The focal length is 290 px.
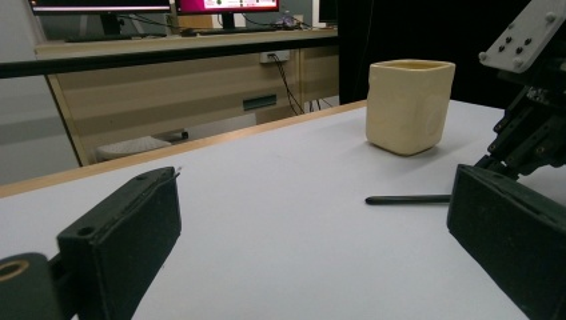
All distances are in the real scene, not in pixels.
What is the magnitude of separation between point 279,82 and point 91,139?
975mm

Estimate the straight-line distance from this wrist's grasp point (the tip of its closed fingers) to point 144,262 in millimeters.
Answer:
63

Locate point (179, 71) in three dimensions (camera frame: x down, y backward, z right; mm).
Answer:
(-415, -1353, -487)

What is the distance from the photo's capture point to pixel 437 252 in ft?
0.71

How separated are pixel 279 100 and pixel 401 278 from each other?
156.6 centimetres

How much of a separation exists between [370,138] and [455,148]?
0.376 ft

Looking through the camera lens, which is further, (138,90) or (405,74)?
(138,90)

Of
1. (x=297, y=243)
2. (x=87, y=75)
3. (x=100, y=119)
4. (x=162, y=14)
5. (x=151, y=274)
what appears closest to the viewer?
(x=151, y=274)

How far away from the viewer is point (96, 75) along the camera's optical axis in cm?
118.2

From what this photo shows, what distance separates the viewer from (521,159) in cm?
23.6

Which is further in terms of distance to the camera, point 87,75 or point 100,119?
point 100,119

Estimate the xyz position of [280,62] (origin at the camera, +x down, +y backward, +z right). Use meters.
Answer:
(-0.539, -1.594, -0.015)

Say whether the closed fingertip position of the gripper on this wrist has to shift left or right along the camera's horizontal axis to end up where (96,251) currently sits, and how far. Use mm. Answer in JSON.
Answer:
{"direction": "left", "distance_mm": 46}

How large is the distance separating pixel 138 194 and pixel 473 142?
1.478 feet

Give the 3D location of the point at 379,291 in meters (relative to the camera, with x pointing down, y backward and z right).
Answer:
(0.086, -0.189, 0.063)

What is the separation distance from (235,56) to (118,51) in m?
0.53

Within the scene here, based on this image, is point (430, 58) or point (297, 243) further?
point (430, 58)

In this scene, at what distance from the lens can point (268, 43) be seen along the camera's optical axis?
1209 mm

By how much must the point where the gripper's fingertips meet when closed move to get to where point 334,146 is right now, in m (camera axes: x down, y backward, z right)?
(-0.027, -0.302, 0.063)

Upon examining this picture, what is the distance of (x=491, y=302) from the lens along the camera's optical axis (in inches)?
7.02

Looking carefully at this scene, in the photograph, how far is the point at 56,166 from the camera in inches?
47.17

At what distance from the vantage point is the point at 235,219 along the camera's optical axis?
26.8cm

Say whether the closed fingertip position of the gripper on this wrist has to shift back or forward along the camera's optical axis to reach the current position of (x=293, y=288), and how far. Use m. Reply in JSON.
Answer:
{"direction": "forward", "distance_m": 0.081}

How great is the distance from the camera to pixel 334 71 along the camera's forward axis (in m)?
1.82

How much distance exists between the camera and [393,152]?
386 mm

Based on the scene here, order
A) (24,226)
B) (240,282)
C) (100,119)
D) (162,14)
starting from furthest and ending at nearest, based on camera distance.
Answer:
(162,14)
(100,119)
(24,226)
(240,282)

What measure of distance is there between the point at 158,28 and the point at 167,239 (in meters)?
2.13
